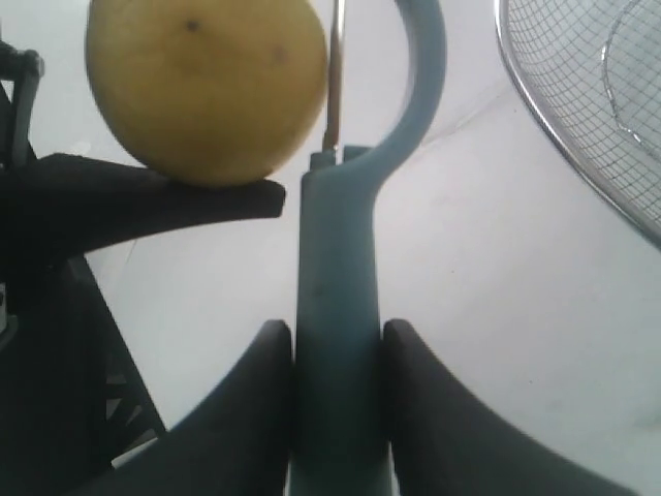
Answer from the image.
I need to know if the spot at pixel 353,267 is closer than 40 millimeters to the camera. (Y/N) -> N
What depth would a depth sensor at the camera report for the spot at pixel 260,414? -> That's 79 millimeters.
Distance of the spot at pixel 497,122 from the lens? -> Its depth is about 291 millimeters.
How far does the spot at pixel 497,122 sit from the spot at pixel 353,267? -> Just about 215 millimeters.
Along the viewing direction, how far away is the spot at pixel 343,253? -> Roughly 109 millimeters.
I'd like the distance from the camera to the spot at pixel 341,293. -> The depth is 105 millimeters.
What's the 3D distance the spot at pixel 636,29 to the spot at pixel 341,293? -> It comes to 264 millimeters.
